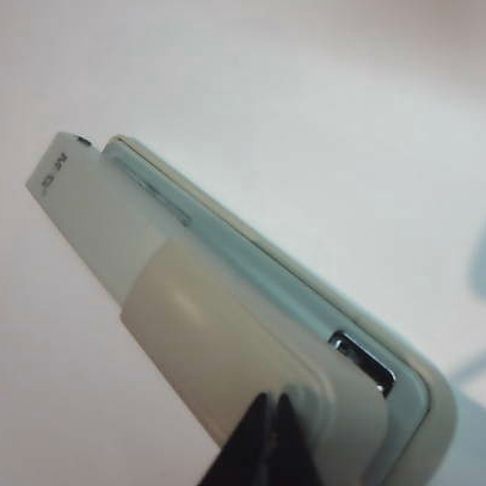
**How far are you from the stapler at (234, 321)? Measure from the fingertips. Answer in meters.**
The stapler at (234, 321) is located 0.028 m from the end effector's fingertips.

